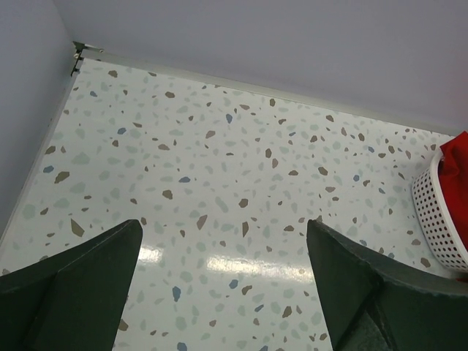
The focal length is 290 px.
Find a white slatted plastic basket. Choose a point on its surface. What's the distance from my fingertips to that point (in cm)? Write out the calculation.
Where the fingertips would meet: at (222, 225), depth ~ 14.8 cm
White slatted plastic basket: at (446, 244), depth ~ 48.1 cm
Ahead = object depth - fingertip depth = 48.1 - 14.8 = 33.3 cm
Right of the fingertips ~ 36.3 cm
Down from the fingertips ~ 9.0 cm
Distance = sqrt(ahead**2 + right**2 + down**2) = sqrt(33.3**2 + 36.3**2 + 9.0**2) = 50.1 cm
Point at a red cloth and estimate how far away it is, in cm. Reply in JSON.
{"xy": [454, 167], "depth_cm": 49.1}
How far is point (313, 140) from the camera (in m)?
0.577
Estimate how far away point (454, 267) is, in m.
0.488
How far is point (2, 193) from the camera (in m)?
0.421
